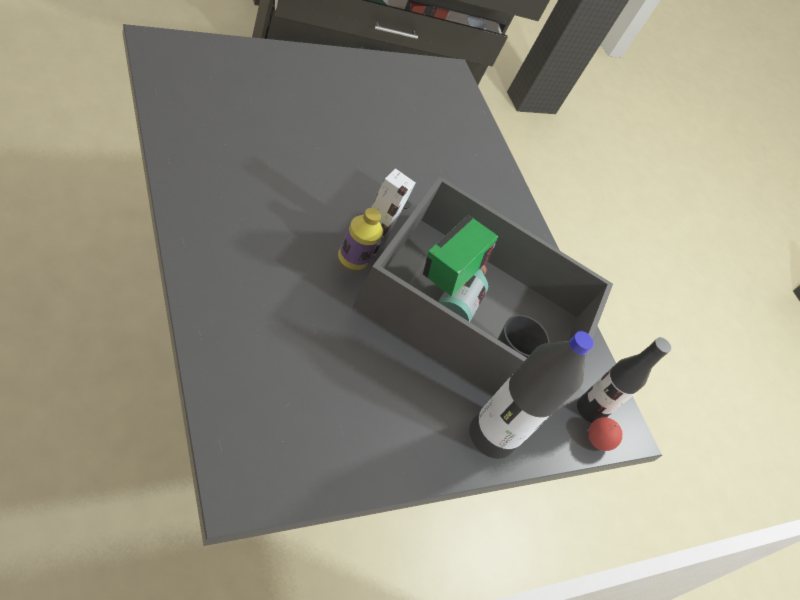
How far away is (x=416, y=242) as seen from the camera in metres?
1.522

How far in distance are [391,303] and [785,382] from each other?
2.064 meters

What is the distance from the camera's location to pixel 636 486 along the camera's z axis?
2.266 m

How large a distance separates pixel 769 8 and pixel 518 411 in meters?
4.795

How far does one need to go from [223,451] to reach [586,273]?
767 mm

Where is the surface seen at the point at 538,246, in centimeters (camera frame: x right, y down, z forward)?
(27.2, -10.5, 147.8)

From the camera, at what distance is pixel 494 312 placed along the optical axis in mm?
1481

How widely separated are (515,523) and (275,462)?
3.602 ft

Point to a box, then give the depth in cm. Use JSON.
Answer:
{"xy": [391, 202], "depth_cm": 135.7}

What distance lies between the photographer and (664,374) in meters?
2.587

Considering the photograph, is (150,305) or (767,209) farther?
(767,209)

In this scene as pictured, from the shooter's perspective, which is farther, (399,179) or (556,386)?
(399,179)

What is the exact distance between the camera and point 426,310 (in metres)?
1.298

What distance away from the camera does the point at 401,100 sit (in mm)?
1786

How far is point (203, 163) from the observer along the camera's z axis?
1.456 m

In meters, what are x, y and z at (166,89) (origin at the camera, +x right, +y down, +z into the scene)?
(-0.478, -0.431, 1.541)

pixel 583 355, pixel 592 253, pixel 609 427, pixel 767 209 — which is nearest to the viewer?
pixel 583 355

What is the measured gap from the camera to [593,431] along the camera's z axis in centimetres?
134.9
